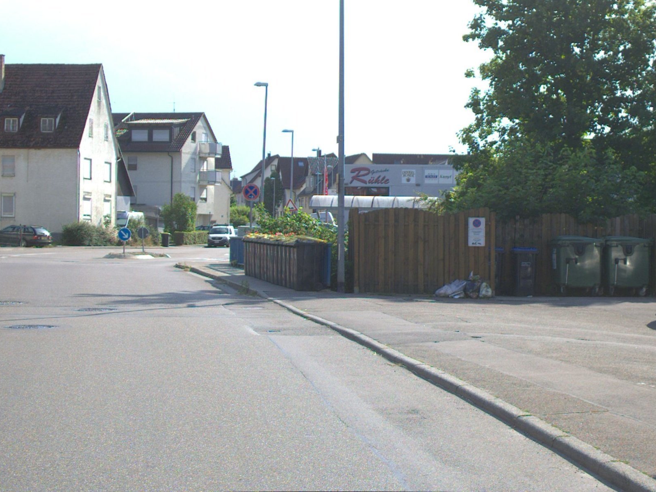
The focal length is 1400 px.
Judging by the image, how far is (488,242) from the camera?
29.6 m

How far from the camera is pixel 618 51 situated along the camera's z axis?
41066mm

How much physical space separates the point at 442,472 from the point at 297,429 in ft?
6.64

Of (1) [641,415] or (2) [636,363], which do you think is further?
(2) [636,363]

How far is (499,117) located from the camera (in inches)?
1646

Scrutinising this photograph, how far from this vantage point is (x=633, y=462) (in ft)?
29.9

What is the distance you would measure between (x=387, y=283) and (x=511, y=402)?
58.0ft

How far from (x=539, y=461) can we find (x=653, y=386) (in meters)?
3.60

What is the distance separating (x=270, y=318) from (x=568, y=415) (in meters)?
12.2

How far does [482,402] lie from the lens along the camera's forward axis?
12055 millimetres

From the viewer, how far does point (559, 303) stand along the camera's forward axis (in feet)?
90.1

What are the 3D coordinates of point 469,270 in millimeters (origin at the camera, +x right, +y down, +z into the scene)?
(2988, 523, 29686)

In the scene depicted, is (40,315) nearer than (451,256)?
Yes

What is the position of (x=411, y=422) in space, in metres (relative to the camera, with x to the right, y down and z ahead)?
(0.68, 1.42, 11.40)

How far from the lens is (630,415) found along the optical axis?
10.9 metres

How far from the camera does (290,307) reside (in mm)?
25522

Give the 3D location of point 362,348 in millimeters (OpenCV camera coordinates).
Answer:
(437, 1295, 17840)

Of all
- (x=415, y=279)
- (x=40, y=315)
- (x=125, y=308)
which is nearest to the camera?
(x=40, y=315)

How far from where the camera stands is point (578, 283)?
3069 centimetres

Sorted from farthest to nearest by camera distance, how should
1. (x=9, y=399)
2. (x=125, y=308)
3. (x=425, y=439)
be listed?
1. (x=125, y=308)
2. (x=9, y=399)
3. (x=425, y=439)

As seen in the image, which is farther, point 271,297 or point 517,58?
point 517,58

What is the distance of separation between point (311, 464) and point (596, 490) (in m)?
1.94

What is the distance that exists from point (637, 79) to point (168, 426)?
3289 cm
